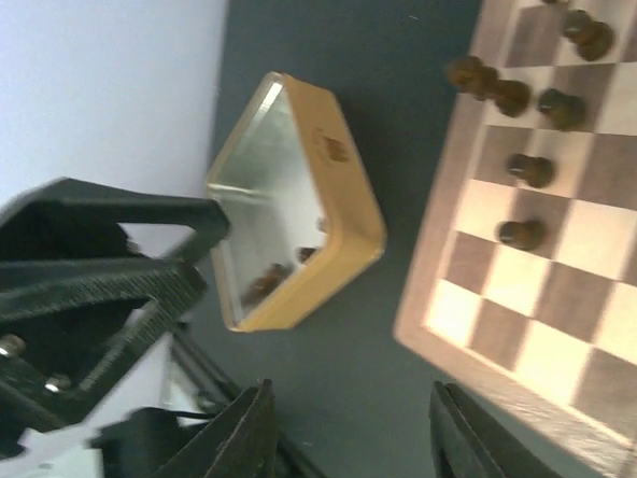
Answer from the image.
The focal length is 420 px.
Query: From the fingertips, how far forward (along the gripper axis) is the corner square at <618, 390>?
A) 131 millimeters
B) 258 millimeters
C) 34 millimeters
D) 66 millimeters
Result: D
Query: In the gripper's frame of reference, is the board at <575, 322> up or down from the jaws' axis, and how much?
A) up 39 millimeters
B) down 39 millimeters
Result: B
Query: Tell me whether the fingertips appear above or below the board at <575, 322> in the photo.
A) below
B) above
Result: A
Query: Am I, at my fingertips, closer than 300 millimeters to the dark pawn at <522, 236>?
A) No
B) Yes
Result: B
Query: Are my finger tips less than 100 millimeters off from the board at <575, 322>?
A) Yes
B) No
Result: B
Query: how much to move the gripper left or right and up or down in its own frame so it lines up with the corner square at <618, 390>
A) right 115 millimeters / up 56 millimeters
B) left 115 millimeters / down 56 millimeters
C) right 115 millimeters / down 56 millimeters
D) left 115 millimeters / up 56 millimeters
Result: C
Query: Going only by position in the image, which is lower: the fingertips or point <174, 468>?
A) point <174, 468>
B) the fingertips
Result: A
